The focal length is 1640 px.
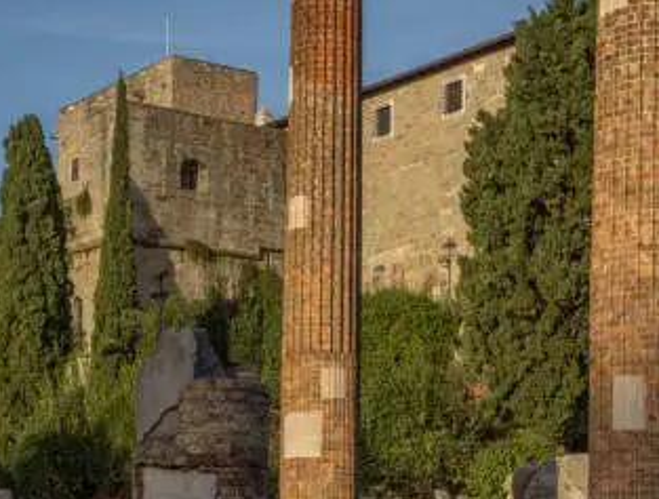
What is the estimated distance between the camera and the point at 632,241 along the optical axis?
1086cm

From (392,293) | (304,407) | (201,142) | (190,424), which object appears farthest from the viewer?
(201,142)

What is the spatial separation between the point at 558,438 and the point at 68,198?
16.2m

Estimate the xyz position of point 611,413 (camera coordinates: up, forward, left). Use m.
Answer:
(-1.07, 10.84, -1.83)

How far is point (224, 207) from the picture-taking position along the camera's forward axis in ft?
122

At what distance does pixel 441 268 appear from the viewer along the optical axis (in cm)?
3322

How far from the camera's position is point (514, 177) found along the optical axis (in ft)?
84.6

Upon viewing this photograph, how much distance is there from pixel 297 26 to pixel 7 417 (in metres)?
18.9

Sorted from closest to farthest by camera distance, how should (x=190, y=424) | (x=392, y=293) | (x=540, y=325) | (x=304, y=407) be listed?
(x=190, y=424)
(x=304, y=407)
(x=540, y=325)
(x=392, y=293)

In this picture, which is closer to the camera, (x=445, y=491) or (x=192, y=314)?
(x=445, y=491)

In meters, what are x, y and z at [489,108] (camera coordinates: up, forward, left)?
(2.72, 31.73, -3.08)

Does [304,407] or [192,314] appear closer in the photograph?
[304,407]

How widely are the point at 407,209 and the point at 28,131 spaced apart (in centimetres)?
828

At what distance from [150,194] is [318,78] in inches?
839

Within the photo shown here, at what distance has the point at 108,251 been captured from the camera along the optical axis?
1317 inches

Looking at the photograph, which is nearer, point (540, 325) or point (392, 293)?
point (540, 325)

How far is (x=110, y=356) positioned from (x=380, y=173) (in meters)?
7.18

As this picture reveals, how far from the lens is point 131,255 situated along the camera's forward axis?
33557mm

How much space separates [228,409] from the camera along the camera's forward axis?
978cm

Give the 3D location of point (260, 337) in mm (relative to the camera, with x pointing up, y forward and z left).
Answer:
(-1726, 32194, 1359)

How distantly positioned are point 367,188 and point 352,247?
2091 cm

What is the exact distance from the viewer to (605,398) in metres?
10.9

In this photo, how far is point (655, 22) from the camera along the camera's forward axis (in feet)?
36.0
